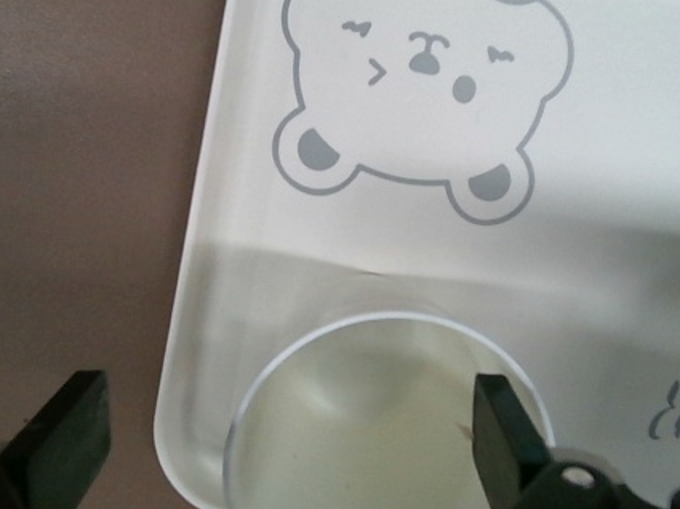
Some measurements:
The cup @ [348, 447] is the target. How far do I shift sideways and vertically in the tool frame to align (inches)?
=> Right by 0.6 inches, down by 1.3 inches
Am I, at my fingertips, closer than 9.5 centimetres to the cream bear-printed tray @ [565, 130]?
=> No
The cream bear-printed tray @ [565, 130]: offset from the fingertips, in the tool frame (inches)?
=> Right by 3.7 inches, up by 2.8 inches, forward by 2.6 inches
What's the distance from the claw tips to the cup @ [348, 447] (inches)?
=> 2.1 inches
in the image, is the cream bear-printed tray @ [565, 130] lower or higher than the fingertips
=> Higher
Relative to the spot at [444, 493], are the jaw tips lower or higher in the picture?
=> Higher
